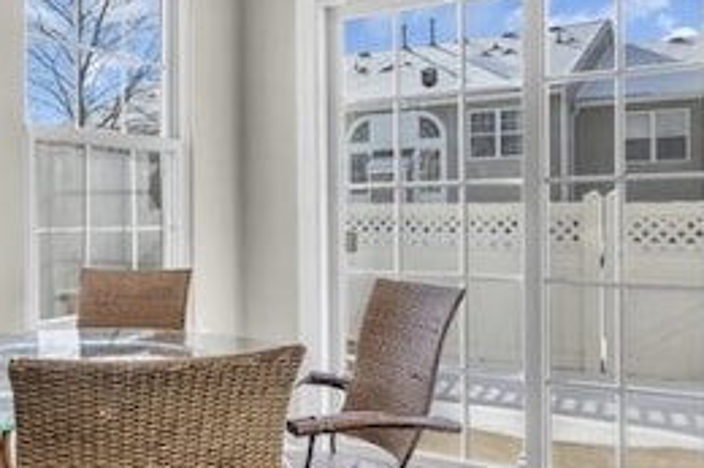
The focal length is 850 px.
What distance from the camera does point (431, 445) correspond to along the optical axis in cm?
384

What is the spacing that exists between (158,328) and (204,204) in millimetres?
1028

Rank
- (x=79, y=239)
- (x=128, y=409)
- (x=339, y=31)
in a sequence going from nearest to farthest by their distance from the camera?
(x=128, y=409) < (x=79, y=239) < (x=339, y=31)

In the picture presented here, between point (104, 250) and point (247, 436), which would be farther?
point (104, 250)

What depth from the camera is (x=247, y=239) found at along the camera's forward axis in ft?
13.5

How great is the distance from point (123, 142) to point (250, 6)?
1.10m

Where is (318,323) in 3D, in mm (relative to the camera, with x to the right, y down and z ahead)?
(-182, 418, 4029)

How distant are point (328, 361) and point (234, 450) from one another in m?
2.72

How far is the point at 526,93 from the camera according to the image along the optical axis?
3597 mm

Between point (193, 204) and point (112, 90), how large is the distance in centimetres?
66

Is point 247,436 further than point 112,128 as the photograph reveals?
No

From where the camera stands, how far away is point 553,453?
359 centimetres

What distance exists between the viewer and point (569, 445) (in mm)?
3565

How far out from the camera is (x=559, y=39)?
3.55 metres

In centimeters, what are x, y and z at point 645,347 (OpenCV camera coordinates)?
(106, 42, 343)

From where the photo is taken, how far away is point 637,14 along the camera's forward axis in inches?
134

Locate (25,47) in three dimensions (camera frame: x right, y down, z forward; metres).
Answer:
(-1.18, -0.68, 2.89)

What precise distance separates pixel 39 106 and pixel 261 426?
2.06 m

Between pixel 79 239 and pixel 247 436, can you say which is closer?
pixel 247 436

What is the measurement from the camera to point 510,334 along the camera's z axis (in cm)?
367

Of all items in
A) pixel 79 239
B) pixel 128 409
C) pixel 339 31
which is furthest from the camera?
pixel 339 31

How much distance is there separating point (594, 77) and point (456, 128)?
0.59 m

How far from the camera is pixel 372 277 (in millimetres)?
4019
